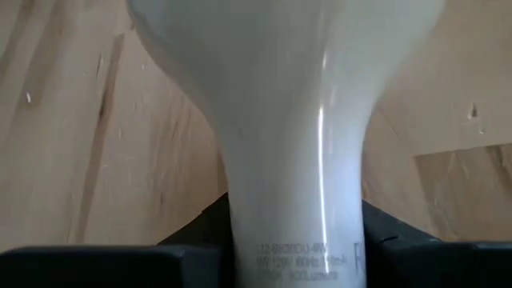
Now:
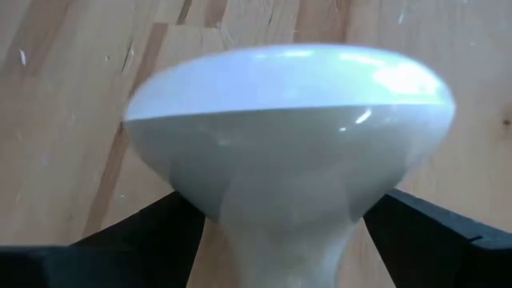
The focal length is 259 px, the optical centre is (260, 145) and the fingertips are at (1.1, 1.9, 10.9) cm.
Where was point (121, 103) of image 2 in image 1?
[98, 99]
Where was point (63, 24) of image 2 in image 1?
[53, 63]
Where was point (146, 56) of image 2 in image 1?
[112, 60]
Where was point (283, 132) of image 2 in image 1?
out of view
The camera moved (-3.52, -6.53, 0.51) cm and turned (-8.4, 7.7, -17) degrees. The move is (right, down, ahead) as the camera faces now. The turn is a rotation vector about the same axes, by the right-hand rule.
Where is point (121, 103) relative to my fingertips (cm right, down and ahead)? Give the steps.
In image 1: (98, 99)
Lens distortion: small
With the camera's turn undone = (98, 99) rotated by (8.4, -7.7, 17) degrees = (65, -7)
Disparity in y = -7 - 103 = -110 px
Pixels from centre = -7 - 145 = -152 px
Depth = (focal length * move down - pixels from centre * move ahead) / disparity = (259 * (-6.53) - (-152) * 0.51) / (-110) = (-1691.27 - (-77.52)) / (-110) = -1613.75 / (-110) = 14.7 cm
Right of the camera = (x - centre x) * depth / focal length = (121 - 260) * 14.7 / 259 = -7.9 cm
Down from the camera = (y - centre y) * depth / focal length = (103 - 145) * 14.7 / 259 = -2.4 cm
Offset = (right, down, depth) - fingertips = (-7.9, -2.4, 14.7) - (1.1, 1.9, 10.9) = (-9.0, -4.3, 3.8) cm
Would closing now pinch that exact spot? no
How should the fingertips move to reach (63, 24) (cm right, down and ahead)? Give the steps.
In image 1: (53, 63)
Lens distortion: small
With the camera's turn undone = (53, 63) rotated by (8.4, -7.7, 17) degrees = (16, -72)
Disparity in y = -72 - 24 = -96 px
Pixels from centre = -72 - 145 = -217 px
Depth = (focal length * move down - pixels from centre * move ahead) / disparity = (259 * (-6.53) - (-217) * 0.51) / (-96) = (-1691.27 - (-110.67)) / (-96) = -1580.6 / (-96) = 16.5 cm
Right of the camera ~ -12.7 cm
Down from the camera ~ -7.8 cm
Offset = (right, down, depth) - fingertips = (-12.7, -7.8, 16.5) - (1.1, 1.9, 10.9) = (-13.8, -9.7, 5.6) cm
Would closing now pinch that exact spot? no
